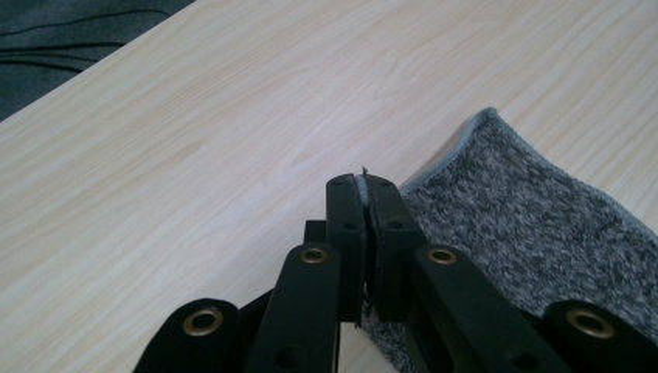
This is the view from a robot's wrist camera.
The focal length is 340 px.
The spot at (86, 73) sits 25.9 cm from the camera.
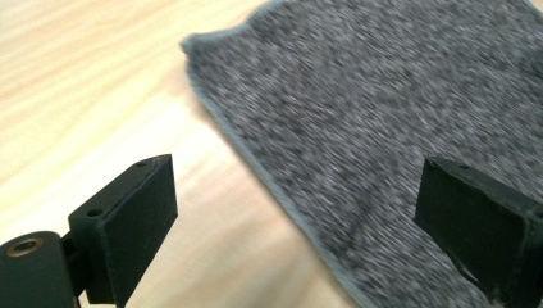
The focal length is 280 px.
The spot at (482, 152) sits 16.1 cm from the camera.
